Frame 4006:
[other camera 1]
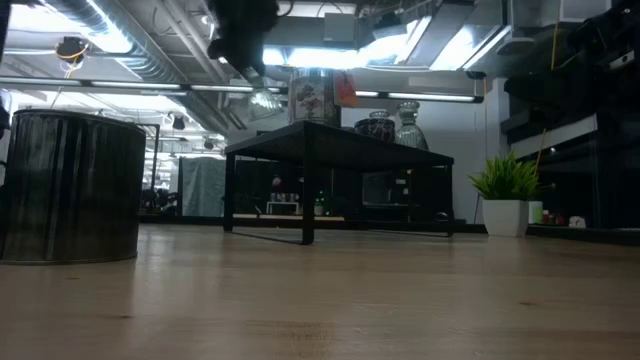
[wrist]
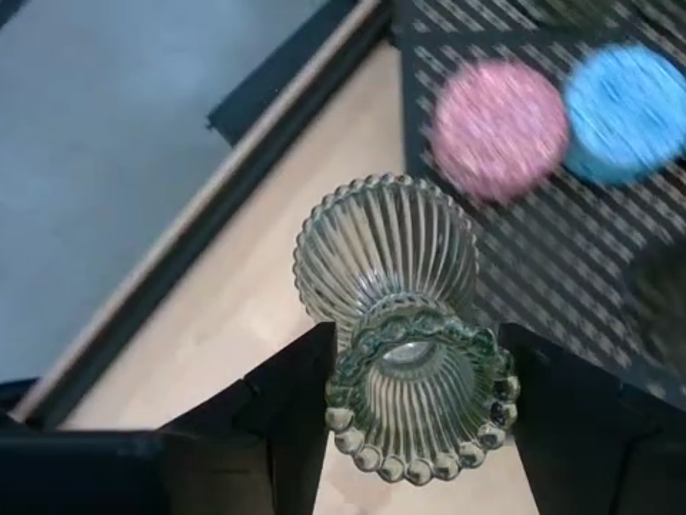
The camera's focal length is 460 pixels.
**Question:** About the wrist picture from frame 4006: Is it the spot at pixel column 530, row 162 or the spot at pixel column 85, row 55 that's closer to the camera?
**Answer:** the spot at pixel column 530, row 162

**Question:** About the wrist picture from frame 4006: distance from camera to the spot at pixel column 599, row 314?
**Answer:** 23.5 centimetres

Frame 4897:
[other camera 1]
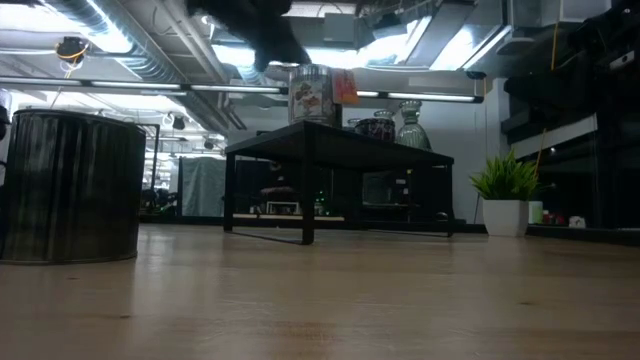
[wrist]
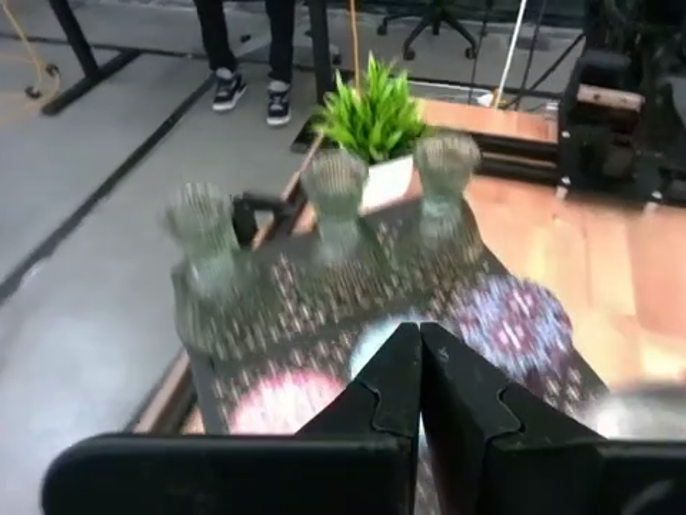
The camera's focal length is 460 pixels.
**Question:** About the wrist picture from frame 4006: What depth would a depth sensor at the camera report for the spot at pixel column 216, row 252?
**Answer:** 39.2 centimetres

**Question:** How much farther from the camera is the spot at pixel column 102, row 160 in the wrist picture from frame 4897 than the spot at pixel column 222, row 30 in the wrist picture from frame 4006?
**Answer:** 74.2 centimetres

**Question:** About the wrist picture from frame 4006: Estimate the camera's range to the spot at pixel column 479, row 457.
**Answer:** 9.0 centimetres

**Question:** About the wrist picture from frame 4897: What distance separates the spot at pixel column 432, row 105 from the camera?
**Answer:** 72.4 centimetres

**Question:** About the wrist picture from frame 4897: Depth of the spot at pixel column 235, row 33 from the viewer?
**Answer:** 270.9 centimetres

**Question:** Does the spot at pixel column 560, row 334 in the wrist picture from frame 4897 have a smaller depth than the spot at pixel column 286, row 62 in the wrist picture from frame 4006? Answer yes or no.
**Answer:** yes

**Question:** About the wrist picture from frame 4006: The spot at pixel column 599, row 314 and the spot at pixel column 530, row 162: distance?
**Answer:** 9.2 centimetres

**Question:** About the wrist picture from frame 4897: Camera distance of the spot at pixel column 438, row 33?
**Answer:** 287.6 centimetres

